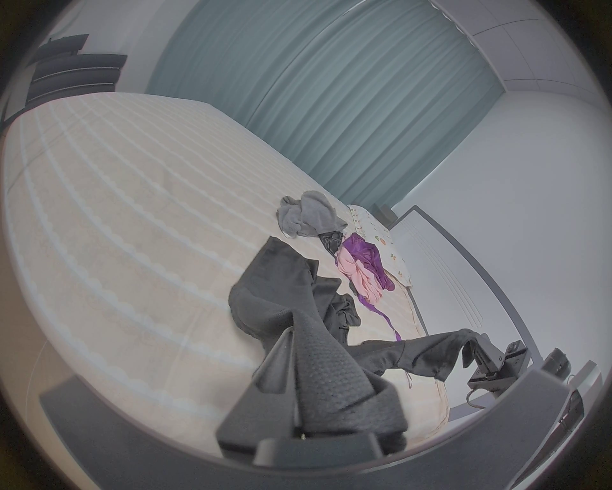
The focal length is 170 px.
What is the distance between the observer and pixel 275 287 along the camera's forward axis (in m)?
0.312

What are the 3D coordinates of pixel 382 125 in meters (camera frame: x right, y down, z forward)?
(0.712, -1.098, 1.227)

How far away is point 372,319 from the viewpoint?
1.594ft

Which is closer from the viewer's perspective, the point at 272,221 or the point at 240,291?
the point at 240,291

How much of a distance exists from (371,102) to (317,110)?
1.605 feet

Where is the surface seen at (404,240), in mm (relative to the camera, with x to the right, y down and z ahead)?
(793, -37, 1201)

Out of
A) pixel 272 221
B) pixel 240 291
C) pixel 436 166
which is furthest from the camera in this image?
pixel 436 166

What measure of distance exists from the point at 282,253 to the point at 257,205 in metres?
0.192

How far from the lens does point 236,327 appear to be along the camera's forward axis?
22.7 cm

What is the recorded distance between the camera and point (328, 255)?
577 millimetres

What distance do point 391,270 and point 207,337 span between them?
37.15 inches

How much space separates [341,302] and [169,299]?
0.355m

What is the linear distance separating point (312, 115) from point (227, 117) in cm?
73.4

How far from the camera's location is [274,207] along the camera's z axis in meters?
0.543

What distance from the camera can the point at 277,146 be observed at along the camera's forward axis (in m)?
1.447

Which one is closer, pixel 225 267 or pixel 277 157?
pixel 225 267

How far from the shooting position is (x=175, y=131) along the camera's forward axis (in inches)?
17.10

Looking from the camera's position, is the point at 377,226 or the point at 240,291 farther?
the point at 377,226

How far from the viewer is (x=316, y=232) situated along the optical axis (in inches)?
23.03

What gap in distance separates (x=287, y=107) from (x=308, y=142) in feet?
1.262

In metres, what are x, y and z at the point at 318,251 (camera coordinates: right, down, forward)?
(0.044, 0.021, 0.550)

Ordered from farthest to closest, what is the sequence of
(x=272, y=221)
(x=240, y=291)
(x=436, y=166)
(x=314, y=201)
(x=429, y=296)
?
(x=436, y=166), (x=429, y=296), (x=314, y=201), (x=272, y=221), (x=240, y=291)

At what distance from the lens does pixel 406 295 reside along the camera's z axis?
0.863 meters
